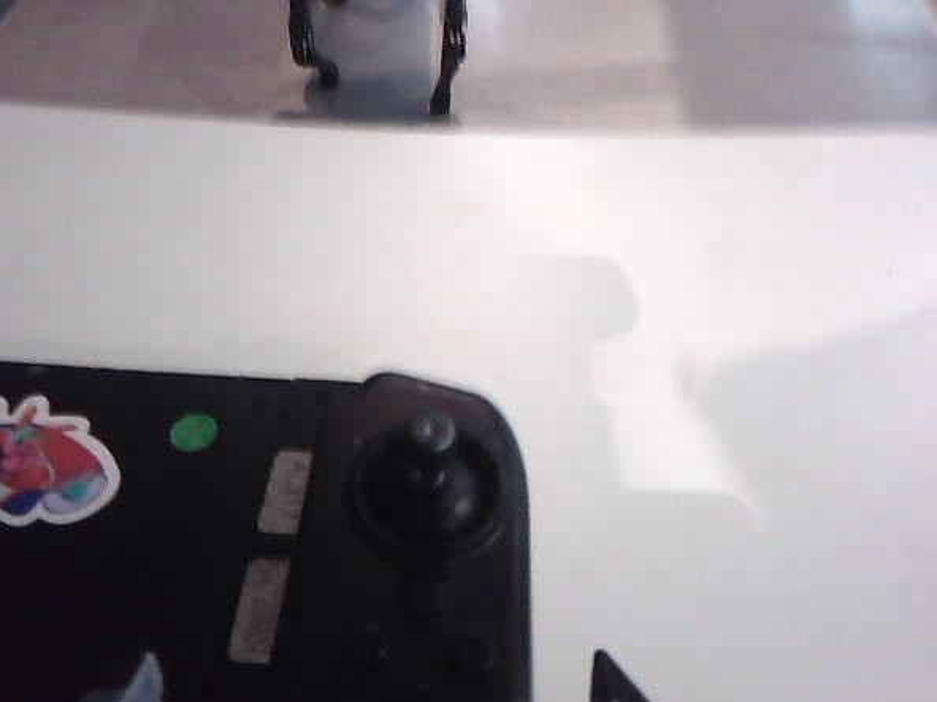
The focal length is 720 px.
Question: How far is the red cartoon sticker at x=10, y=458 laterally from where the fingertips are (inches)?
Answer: Left by 3.3 inches.

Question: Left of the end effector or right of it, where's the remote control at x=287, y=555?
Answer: Left.

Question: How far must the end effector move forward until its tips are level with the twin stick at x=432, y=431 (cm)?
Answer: Roughly 5.6 centimetres.

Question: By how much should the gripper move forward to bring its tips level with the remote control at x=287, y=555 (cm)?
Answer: Roughly 4.0 centimetres.

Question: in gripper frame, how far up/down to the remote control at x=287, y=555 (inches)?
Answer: Down by 0.9 inches.

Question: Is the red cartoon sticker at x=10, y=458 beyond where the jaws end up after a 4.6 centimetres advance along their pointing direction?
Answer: Yes.

